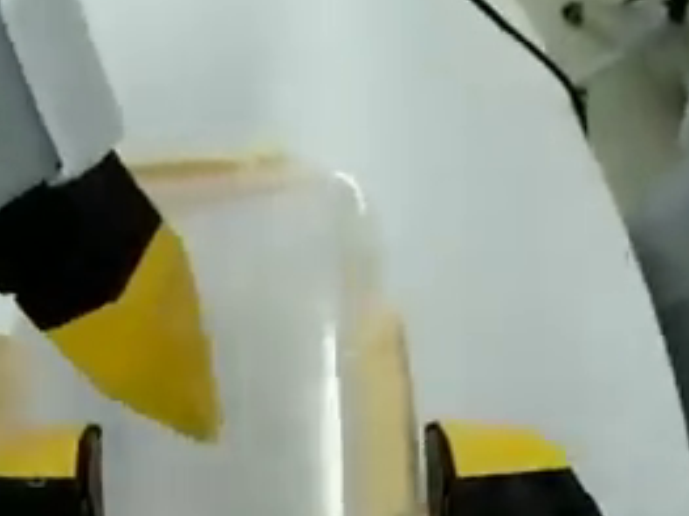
Tell me the distance from the viewpoint to the point at <48, 132>. Tell me briefly. 7.0 centimetres, roughly.
Tell which is farther away: the point at <627, 307> or the point at <585, 168>. Tell me briefly. The point at <585, 168>, I'd say.
How far is the point at <669, 250> from the point at <585, 168>? Answer in a sentence. It's about 5.5 centimetres.
